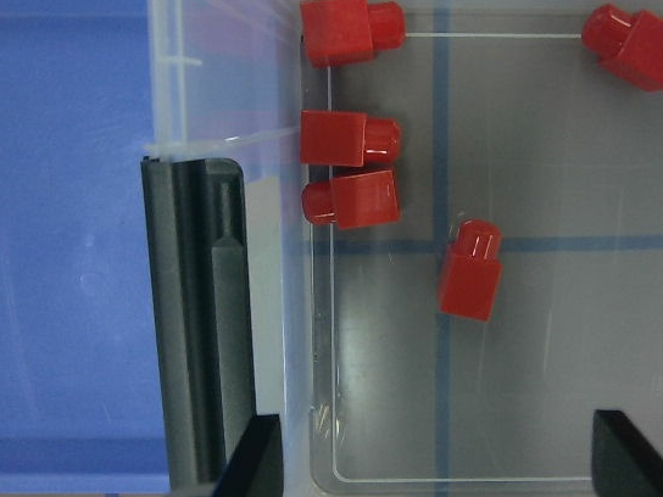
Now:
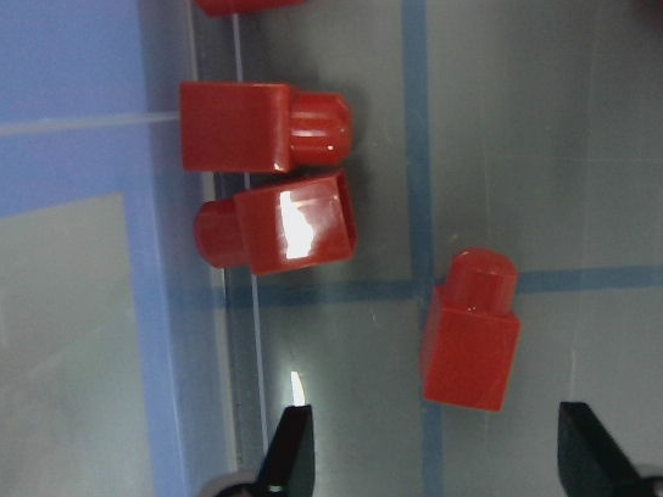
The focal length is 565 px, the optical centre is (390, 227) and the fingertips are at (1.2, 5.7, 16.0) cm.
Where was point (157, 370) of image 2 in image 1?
[275, 289]
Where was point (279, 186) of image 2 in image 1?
[358, 175]
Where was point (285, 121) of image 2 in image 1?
[362, 135]
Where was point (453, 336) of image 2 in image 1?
[459, 272]
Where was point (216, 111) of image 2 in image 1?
[322, 129]
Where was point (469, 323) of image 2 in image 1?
[470, 264]
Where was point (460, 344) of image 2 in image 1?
[464, 277]
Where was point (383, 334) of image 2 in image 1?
[413, 274]
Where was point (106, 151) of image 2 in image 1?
[256, 152]
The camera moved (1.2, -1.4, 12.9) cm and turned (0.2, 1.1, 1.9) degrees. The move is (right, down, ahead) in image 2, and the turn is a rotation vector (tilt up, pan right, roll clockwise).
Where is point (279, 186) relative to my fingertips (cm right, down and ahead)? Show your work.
Match in image 1: (358, 175)
Lens distortion: small
Without the rotation = (358, 175) rotated by (-0.2, -1.1, -1.9) degrees = (345, 178)
Shift in x = 345 − 279 = 66 px
Pixels from centre = 345 − 390 = -45 px
Depth = (focal length × move right − pixels from centre × move ahead) ÷ shift = (565 × 1.2 − (-45) × 12.9) ÷ 66 = (678 − (-580.5)) ÷ 66 = 1258.5 ÷ 66 = 19.1 cm
Right of the camera = (x − centre x) × depth ÷ focal length = (279 − 390) × 19.1 ÷ 565 = -3.8 cm
Down from the camera = (y − centre y) × depth ÷ focal length = (186 − 227) × 19.1 ÷ 565 = -1.4 cm
Offset = (right, down, depth) − fingertips = (-3.8, -1.4, 19.1) − (1.2, 5.7, 16.0) = (-5.0, -7.1, 3.1) cm
If I closed now, would that point be between the fingertips? no
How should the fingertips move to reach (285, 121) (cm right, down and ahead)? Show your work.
Match in image 1: (362, 135)
Lens distortion: small
Without the rotation = (362, 135) rotated by (-0.2, -1.1, -1.9) degrees = (348, 138)
Shift in x = 348 − 285 = 63 px
Pixels from centre = 348 − 390 = -42 px
Depth = (focal length × move right − pixels from centre × move ahead) ÷ shift = (565 × 1.2 − (-42) × 12.9) ÷ 63 = (678 − (-541.8)) ÷ 63 = 1219.8 ÷ 63 = 19.4 cm
Right of the camera = (x − centre x) × depth ÷ focal length = (285 − 390) × 19.4 ÷ 565 = -3.6 cm
Down from the camera = (y − centre y) × depth ÷ focal length = (121 − 227) × 19.4 ÷ 565 = -3.6 cm
Offset = (right, down, depth) − fingertips = (-3.6, -3.6, 19.4) − (1.2, 5.7, 16.0) = (-4.8, -9.3, 3.4) cm
If I closed now, would that point be between the fingertips? no
